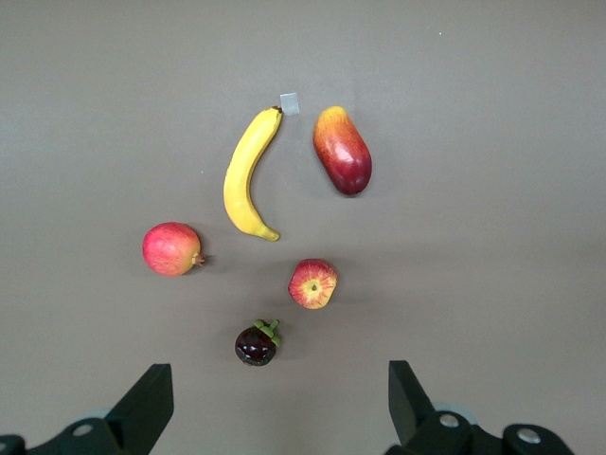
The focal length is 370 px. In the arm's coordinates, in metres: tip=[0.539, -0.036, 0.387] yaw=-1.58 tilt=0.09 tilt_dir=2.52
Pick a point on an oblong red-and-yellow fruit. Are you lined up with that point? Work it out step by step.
Oblong red-and-yellow fruit: pixel (343, 151)
Spot straight below the gripper: (313, 229)
Offset right in the picture: about 0.042 m
Offset up in the picture: about 0.112 m
Picture right, in the arm's axes = (cos(yaw), sin(yaw)) = (cos(-1.58), sin(-1.58)) = (-0.009, -1.000)
Picture up, in the arm's axes = (-sin(yaw), cos(yaw)) = (1.000, -0.009)
Move = offset right * picture right + offset up * picture up = 0.042 * (-0.009, -1.000) + 0.112 * (1.000, -0.009) = (0.112, -0.043) m
Goal = tip + move = (0.539, -0.036) + (0.112, -0.043) = (0.651, -0.079) m
Length of the move = sqrt(0.112^2 + (-0.043)^2) = 0.120 m
Lined up (within 0.02 m)? 0.120 >= 0.02, so no
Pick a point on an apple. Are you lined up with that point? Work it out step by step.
Apple: pixel (312, 282)
Spot straight below the gripper: (313, 229)
Offset right in the picture: about 0.001 m
Offset up in the picture: about -0.064 m
Picture right, in the arm's axes = (cos(yaw), sin(yaw)) = (cos(-1.58), sin(-1.58)) = (-0.009, -1.000)
Picture up, in the arm's axes = (-sin(yaw), cos(yaw)) = (1.000, -0.009)
Move = offset right * picture right + offset up * picture up = 0.001 * (-0.009, -1.000) + (-0.064) * (1.000, -0.009) = (-0.064, 0.000) m
Goal = tip + move = (0.539, -0.036) + (-0.064, 0.000) = (0.475, -0.036) m
Length of the move = sqrt((-0.064)^2 + 0.000^2) = 0.064 m
Lined up (within 0.02 m)? 0.064 >= 0.02, so no
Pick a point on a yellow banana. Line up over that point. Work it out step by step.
Yellow banana: pixel (244, 174)
Spot straight below the gripper: (313, 229)
Offset right in the picture: about -0.094 m
Offset up in the picture: about 0.083 m
Picture right, in the arm's axes = (cos(yaw), sin(yaw)) = (cos(-1.58), sin(-1.58)) = (-0.009, -1.000)
Picture up, in the arm's axes = (-sin(yaw), cos(yaw)) = (1.000, -0.009)
Move = offset right * picture right + offset up * picture up = -0.094 * (-0.009, -1.000) + 0.083 * (1.000, -0.009) = (0.084, 0.093) m
Goal = tip + move = (0.539, -0.036) + (0.084, 0.093) = (0.623, 0.057) m
Length of the move = sqrt(0.084^2 + 0.093^2) = 0.125 m
Lined up already (within 0.02 m)? 0.125 >= 0.02, so no
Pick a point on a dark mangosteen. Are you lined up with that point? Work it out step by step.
Dark mangosteen: pixel (257, 344)
Spot straight below the gripper: (313, 229)
Offset right in the picture: about -0.083 m
Offset up in the picture: about -0.160 m
Picture right, in the arm's axes = (cos(yaw), sin(yaw)) = (cos(-1.58), sin(-1.58)) = (-0.009, -1.000)
Picture up, in the arm's axes = (-sin(yaw), cos(yaw)) = (1.000, -0.009)
Move = offset right * picture right + offset up * picture up = -0.083 * (-0.009, -1.000) + (-0.160) * (1.000, -0.009) = (-0.159, 0.084) m
Goal = tip + move = (0.539, -0.036) + (-0.159, 0.084) = (0.380, 0.048) m
Length of the move = sqrt((-0.159)^2 + 0.084^2) = 0.180 m
Lined up (within 0.02 m)? 0.180 >= 0.02, so no
